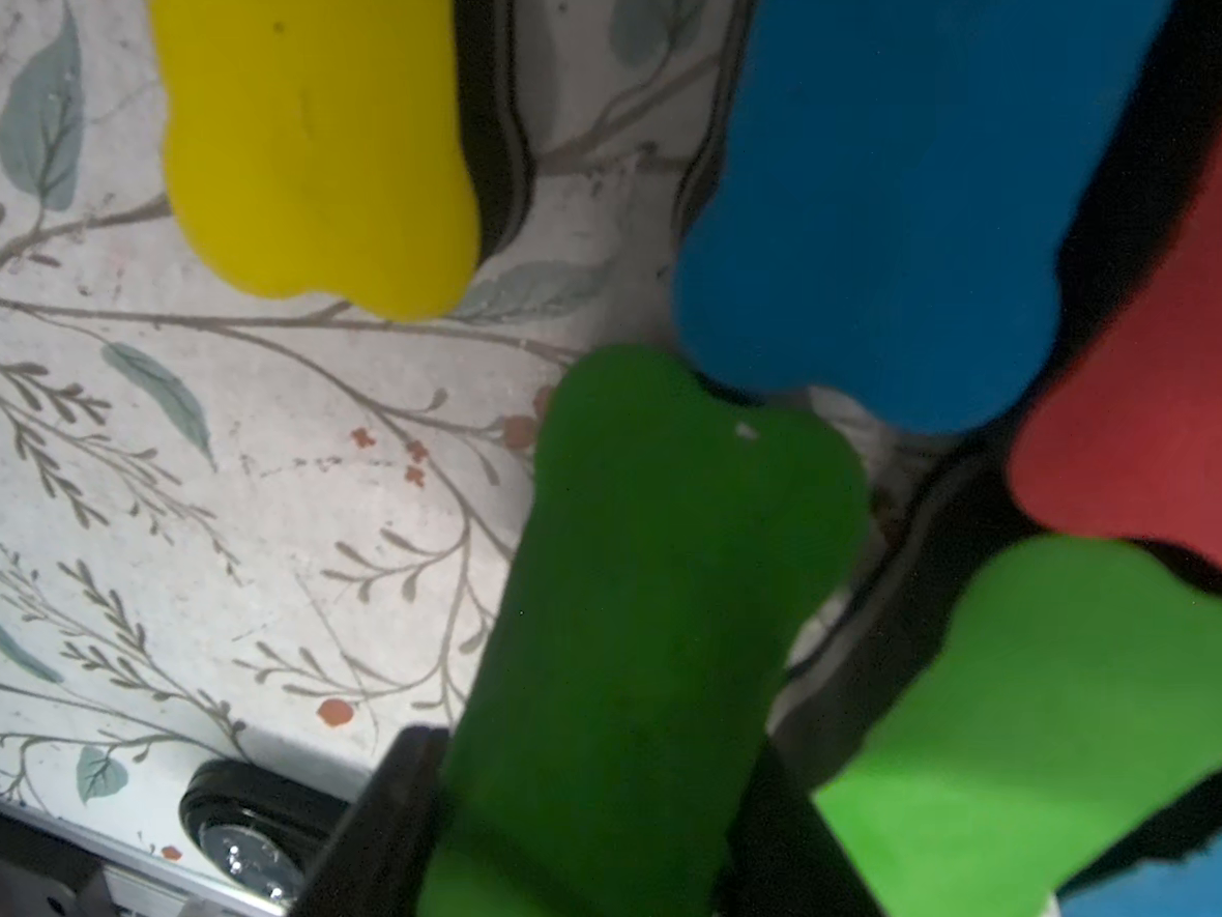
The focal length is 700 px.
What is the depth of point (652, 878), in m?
0.070
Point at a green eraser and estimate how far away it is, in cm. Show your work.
Pixel: (698, 523)
Edge pixels: (490, 639), (763, 733)
Apparent size = sqrt((763 - 490)**2 + (733 - 639)**2) = 289 px
Physical size ~ 3.3 cm
Depth = focal length * physical size / apparent size = 700 * 3.3 / 289 = 8.0 cm
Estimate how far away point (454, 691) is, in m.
0.140
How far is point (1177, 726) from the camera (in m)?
0.081
